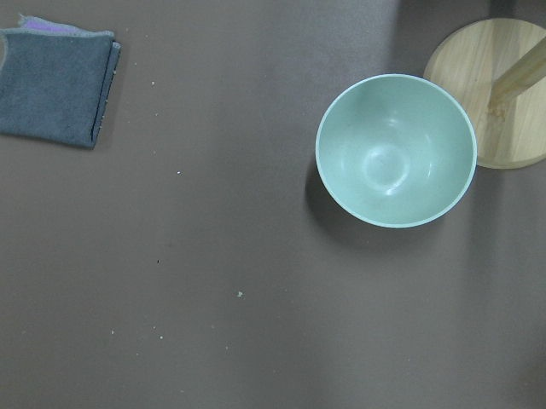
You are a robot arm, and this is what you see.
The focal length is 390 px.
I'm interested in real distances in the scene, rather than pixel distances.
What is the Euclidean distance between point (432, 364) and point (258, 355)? approximately 16.2 cm
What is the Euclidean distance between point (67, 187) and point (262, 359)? approximately 26.7 cm
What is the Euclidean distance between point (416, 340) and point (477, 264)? approximately 9.1 cm
